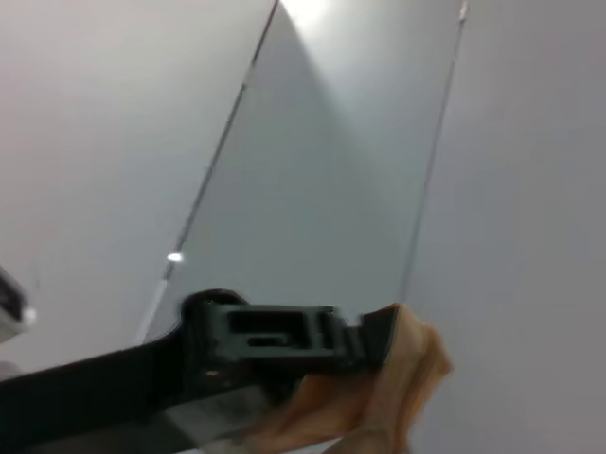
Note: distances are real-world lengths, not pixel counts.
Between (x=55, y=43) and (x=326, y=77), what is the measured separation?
15.04 inches

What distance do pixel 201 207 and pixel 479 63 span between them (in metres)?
0.465

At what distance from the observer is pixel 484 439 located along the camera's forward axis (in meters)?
0.476

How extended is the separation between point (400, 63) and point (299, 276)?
331mm

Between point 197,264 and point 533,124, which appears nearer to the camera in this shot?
point 533,124

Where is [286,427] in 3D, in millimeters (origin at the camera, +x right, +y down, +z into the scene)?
(-7, 64, 183)

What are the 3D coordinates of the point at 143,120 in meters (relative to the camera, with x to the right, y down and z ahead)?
(-0.246, -0.160, 0.855)

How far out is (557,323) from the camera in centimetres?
48.8

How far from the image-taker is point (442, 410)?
50.8 centimetres

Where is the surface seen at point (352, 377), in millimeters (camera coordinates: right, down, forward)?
(14, 48, 185)

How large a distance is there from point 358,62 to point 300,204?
9.71 inches

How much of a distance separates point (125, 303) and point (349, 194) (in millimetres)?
351

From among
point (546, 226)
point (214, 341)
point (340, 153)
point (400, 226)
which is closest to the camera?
point (214, 341)

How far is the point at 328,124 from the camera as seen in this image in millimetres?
823

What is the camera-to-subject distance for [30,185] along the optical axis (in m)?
0.725

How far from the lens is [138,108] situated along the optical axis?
851 millimetres

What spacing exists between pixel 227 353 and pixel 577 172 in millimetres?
481

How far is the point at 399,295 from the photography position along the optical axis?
1.963 feet

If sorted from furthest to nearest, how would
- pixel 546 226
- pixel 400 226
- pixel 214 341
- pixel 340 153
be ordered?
pixel 340 153, pixel 400 226, pixel 546 226, pixel 214 341

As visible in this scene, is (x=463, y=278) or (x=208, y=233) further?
(x=208, y=233)

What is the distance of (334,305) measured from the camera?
64.3cm

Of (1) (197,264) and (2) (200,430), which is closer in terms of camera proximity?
(2) (200,430)

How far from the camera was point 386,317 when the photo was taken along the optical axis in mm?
189
